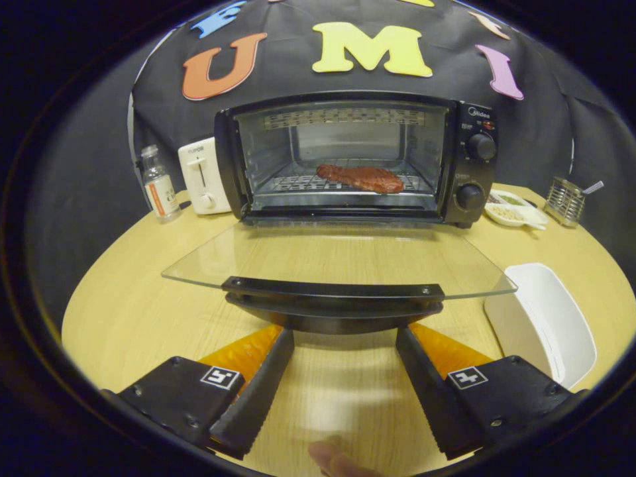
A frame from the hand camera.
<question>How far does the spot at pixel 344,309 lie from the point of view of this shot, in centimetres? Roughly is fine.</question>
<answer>11 centimetres</answer>
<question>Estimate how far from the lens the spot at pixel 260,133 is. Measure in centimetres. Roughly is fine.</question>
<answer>28 centimetres</answer>
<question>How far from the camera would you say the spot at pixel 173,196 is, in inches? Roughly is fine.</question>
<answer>15 inches</answer>
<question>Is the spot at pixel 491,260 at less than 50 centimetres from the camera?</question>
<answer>yes</answer>
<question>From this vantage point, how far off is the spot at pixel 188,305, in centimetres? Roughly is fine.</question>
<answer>18 centimetres</answer>
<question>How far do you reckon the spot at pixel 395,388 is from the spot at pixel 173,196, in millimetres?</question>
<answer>515 millimetres</answer>
